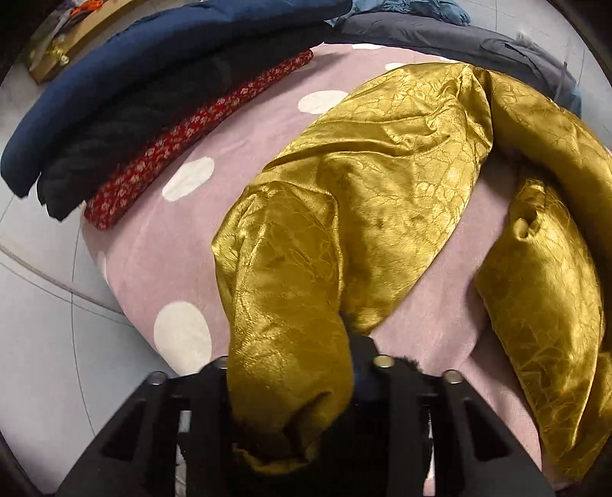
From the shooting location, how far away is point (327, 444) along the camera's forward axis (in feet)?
0.201

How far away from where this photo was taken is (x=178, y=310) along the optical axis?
6.77 inches

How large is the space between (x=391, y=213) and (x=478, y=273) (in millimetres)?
78

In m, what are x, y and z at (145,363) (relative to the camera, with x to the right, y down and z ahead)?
(-0.479, 0.323, 0.522)

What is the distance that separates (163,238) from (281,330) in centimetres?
20.0

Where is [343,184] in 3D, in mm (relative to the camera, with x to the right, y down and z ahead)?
(23, -44, 137)

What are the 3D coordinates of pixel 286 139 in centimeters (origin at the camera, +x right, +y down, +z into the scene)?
(-2.2, -12.8, 23.5)

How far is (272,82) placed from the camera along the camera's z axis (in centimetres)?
31.4

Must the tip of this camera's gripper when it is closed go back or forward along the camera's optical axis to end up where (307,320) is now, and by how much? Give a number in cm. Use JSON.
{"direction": "back", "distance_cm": 4.7}

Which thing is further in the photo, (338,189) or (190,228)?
(190,228)

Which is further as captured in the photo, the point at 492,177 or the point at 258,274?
the point at 492,177

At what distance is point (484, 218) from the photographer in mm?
148

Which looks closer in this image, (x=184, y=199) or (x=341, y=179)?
(x=341, y=179)

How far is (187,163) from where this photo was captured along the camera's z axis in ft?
0.854

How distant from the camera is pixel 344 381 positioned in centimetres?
7.2

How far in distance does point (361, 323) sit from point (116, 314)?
0.738 m

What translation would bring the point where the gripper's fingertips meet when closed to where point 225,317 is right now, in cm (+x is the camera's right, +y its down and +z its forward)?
(-5.9, 1.0, 3.0)

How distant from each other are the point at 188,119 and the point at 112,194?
0.138 meters

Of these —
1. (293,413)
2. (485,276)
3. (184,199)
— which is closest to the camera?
(293,413)

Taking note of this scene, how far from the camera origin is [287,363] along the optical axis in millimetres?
69

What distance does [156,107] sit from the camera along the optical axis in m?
0.183

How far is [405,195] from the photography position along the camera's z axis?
13.2cm

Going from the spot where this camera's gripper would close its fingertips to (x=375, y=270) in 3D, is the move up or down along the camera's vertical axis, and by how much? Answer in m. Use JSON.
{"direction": "up", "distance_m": 0.027}

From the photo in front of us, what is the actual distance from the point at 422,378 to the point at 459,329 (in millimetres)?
74

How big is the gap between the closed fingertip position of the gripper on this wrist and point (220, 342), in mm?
71

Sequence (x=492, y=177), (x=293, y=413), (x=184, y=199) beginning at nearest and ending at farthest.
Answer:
(x=293, y=413), (x=492, y=177), (x=184, y=199)

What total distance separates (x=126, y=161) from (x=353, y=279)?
0.916ft
